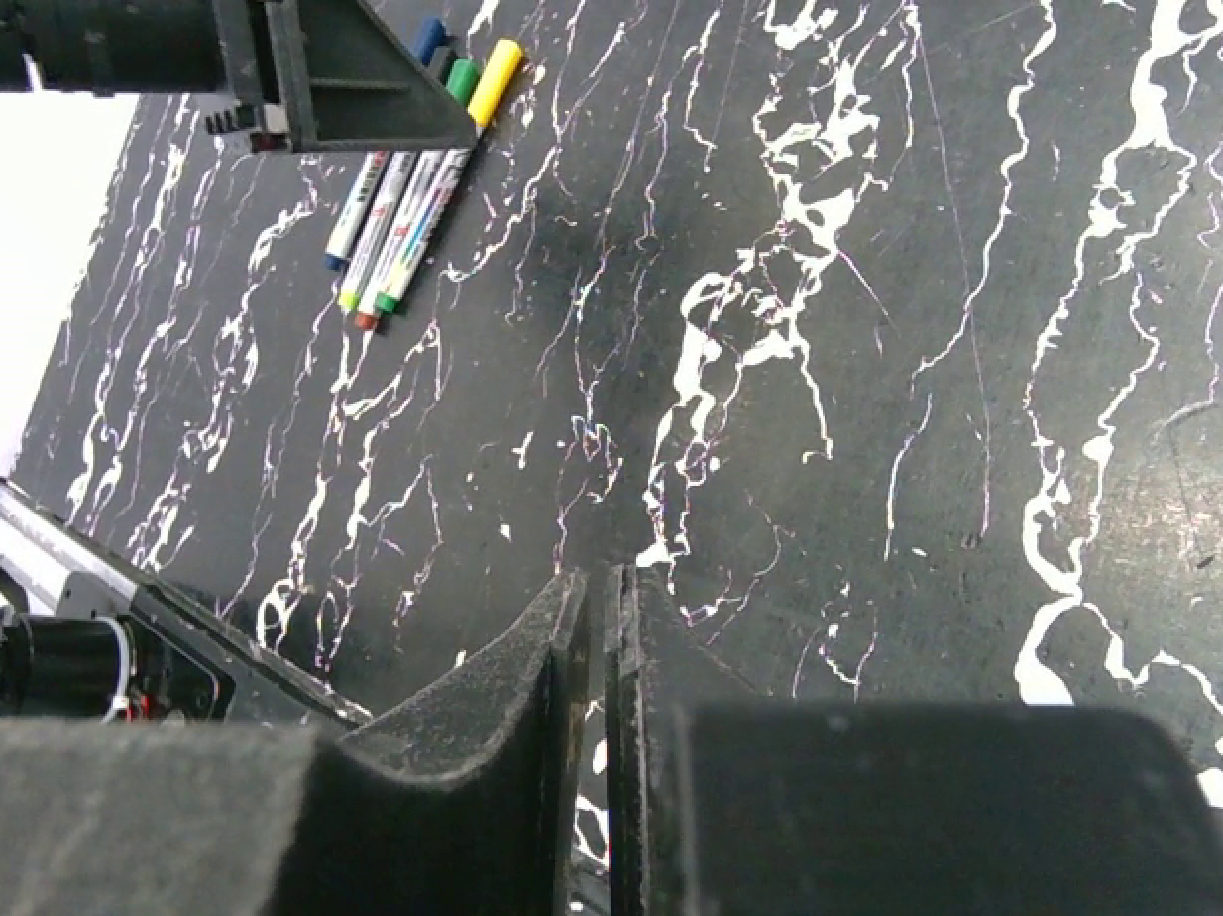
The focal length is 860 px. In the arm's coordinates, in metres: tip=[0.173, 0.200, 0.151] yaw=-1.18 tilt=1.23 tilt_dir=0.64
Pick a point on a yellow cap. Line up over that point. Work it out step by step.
Yellow cap: pixel (506, 50)
Spot straight below the gripper: (874, 642)
Offset right in the image ~ -0.150 m
Offset up in the image ~ 0.285 m
Image right, in the arm's axes = (cos(yaw), sin(yaw)) = (cos(-1.18), sin(-1.18)) = (0.381, -0.925)
Image up, in the arm's axes = (-sin(yaw), cos(yaw)) = (0.925, 0.381)
Move = offset right * image right + offset up * image up = -0.150 * (0.381, -0.925) + 0.285 * (0.925, 0.381) = (0.206, 0.247) m
Target = tip + move = (0.173, 0.200) + (0.206, 0.247) = (0.379, 0.447) m
Length of the move = sqrt(0.206**2 + 0.247**2) = 0.322 m
Lined up before the move (within 0.02 m)? 0.322 >= 0.02, so no
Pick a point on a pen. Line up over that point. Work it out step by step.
Pen: pixel (349, 217)
Spot straight below the gripper: (874, 642)
Offset right in the image ~ -0.257 m
Offset up in the image ~ 0.235 m
Image right, in the arm's axes = (cos(yaw), sin(yaw)) = (cos(-1.18), sin(-1.18)) = (0.381, -0.925)
Image up, in the arm's axes = (-sin(yaw), cos(yaw)) = (0.925, 0.381)
Move = offset right * image right + offset up * image up = -0.257 * (0.381, -0.925) + 0.235 * (0.925, 0.381) = (0.119, 0.327) m
Target = tip + move = (0.173, 0.200) + (0.119, 0.327) = (0.292, 0.527) m
Length of the move = sqrt(0.119**2 + 0.327**2) = 0.348 m
Lined up before the move (within 0.02 m)? 0.348 >= 0.02, so no
